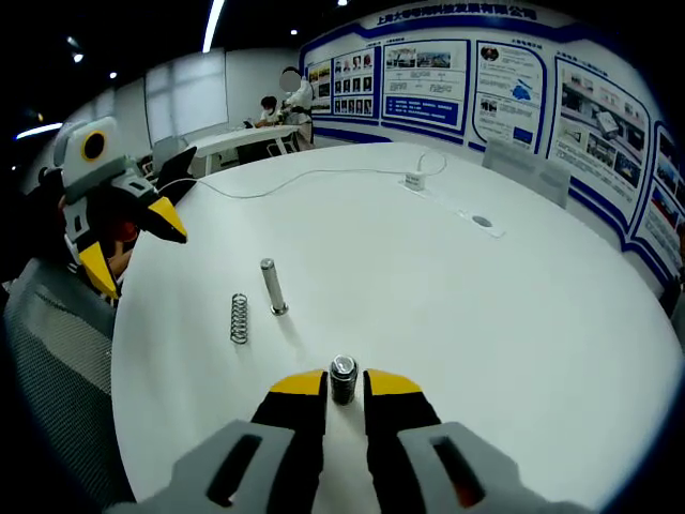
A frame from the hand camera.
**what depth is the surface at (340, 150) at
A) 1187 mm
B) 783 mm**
B

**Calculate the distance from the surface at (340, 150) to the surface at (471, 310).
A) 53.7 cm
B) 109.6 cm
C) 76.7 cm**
C

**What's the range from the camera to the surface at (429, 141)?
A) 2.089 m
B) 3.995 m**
A

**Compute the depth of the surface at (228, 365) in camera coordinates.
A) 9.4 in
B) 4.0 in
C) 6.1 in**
C

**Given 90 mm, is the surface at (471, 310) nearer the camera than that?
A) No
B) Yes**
A

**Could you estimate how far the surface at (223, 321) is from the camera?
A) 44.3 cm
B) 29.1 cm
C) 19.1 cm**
C

